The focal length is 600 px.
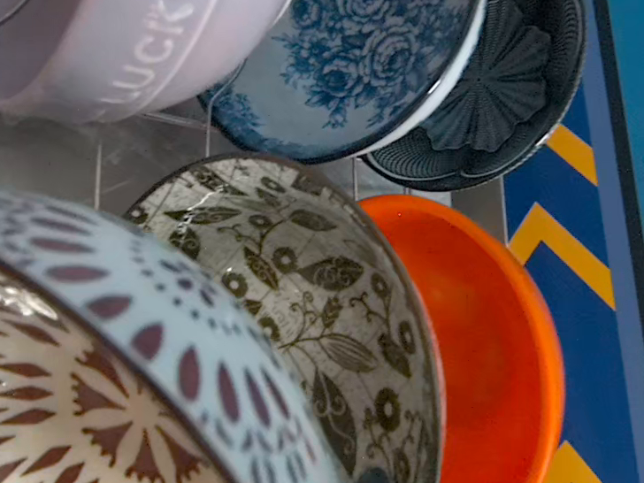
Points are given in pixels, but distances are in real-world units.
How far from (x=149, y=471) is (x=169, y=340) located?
7.6cm

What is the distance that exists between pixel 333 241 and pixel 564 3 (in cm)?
14.6

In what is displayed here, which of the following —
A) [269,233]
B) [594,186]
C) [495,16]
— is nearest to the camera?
[269,233]

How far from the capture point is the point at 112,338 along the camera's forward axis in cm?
6.2

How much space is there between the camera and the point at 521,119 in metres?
0.27

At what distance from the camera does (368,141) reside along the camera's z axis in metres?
0.19

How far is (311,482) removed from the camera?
0.07 m

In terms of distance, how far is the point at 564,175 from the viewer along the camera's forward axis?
0.45 metres

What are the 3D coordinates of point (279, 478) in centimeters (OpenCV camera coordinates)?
(-0.5, 2.4, 6.9)

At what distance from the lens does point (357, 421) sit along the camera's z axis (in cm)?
19.0

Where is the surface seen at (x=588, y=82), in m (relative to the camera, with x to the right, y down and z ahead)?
(0.199, -0.112, 0.428)

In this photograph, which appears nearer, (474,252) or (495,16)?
(474,252)

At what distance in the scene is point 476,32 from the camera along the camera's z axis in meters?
0.18

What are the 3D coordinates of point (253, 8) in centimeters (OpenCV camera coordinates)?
(-1.5, -4.9, 12.9)

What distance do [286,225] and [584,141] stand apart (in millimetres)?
326

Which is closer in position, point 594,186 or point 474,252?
point 474,252

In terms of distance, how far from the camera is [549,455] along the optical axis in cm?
17.8

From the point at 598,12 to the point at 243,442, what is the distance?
45.0cm

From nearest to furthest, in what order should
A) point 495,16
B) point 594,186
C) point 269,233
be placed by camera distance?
1. point 269,233
2. point 495,16
3. point 594,186

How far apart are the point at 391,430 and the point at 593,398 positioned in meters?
0.32

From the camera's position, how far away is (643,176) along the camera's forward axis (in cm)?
40.6

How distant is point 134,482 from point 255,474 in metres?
0.08
